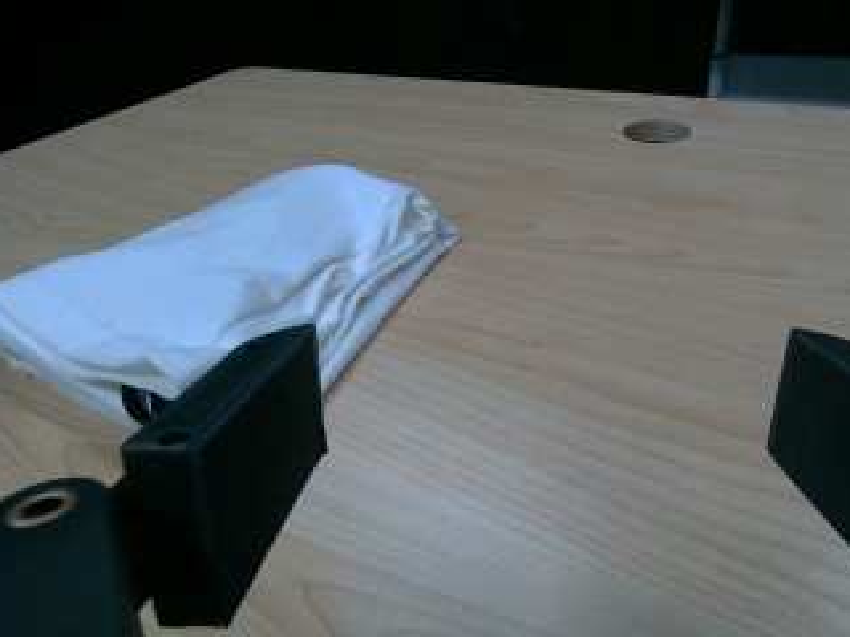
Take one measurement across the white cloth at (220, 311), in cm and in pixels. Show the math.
Real span ~ 20.5 cm
Opposite edges: (42, 381), (451, 223)
Apparent span = sqrt((451 - 42)**2 + (381 - 223)**2) = 438 px
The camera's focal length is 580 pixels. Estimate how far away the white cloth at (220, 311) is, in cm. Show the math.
Depth = focal length * real span / apparent span = 580 * 20.5 / 438 = 27.1 cm
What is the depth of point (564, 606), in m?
0.162
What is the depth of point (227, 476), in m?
0.068
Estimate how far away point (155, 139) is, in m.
0.530
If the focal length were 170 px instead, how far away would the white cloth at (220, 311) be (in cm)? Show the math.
Depth = focal length * real span / apparent span = 170 * 20.5 / 438 = 8.0 cm
